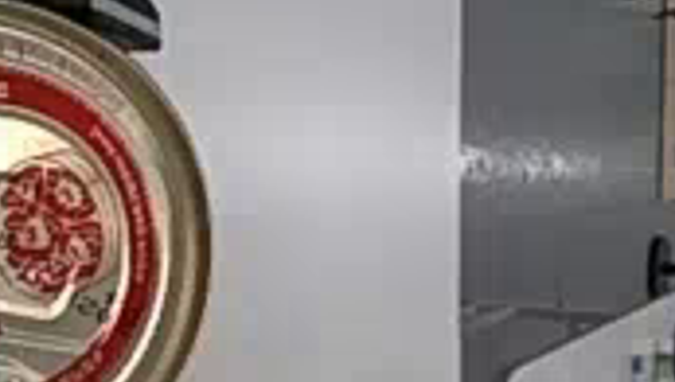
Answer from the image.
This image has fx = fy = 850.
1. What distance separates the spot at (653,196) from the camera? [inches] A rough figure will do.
161 inches
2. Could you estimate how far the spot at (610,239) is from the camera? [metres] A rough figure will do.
3.58 metres
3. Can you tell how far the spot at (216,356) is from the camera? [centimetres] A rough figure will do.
28 centimetres
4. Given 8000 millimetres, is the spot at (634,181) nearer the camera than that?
yep
